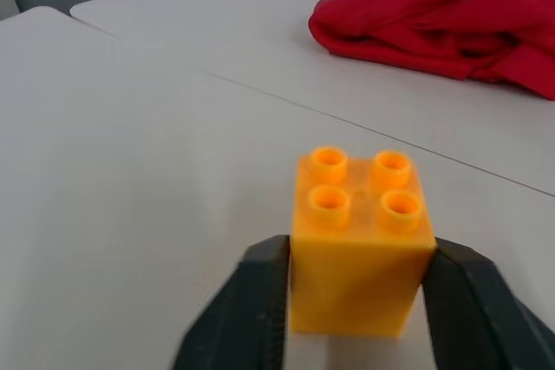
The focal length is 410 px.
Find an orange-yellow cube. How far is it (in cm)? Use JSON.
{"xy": [362, 243], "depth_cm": 8.7}
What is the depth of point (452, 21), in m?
0.233
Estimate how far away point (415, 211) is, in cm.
9.0
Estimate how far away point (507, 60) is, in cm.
23.4
